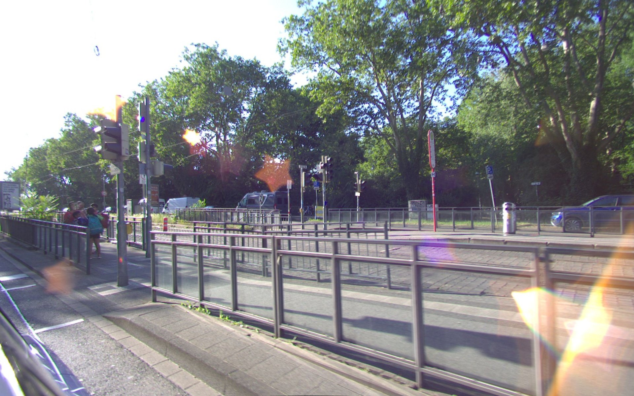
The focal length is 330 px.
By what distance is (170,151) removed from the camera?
37.4 m

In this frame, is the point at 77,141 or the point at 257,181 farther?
the point at 77,141

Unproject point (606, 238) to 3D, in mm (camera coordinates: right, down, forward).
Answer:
(9133, 1260, 10239)

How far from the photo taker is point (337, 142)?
30514 mm

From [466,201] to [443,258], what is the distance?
842 inches

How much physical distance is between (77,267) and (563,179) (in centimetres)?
2610

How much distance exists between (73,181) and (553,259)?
283 feet

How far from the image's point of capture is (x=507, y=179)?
1555 inches

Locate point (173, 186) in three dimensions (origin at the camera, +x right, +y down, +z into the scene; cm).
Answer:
(-2233, -159, 5295)

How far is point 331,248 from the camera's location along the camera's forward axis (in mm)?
11442

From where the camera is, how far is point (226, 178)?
45.2 metres

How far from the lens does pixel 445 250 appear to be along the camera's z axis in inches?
402

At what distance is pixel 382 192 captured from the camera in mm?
30584

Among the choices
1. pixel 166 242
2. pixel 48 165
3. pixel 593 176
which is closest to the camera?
pixel 166 242

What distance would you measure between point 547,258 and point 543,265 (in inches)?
49.7

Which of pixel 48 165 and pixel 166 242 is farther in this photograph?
pixel 48 165

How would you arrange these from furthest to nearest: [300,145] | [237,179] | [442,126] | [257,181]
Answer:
[300,145]
[237,179]
[257,181]
[442,126]

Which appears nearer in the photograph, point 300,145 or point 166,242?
point 166,242

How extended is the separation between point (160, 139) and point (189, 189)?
11.3 meters

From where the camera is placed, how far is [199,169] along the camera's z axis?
1868 inches

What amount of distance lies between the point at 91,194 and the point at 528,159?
82653 mm

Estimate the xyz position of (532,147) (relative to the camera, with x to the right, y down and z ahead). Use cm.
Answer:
(1671, -367, 2501)

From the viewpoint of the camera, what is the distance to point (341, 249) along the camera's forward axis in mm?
11031
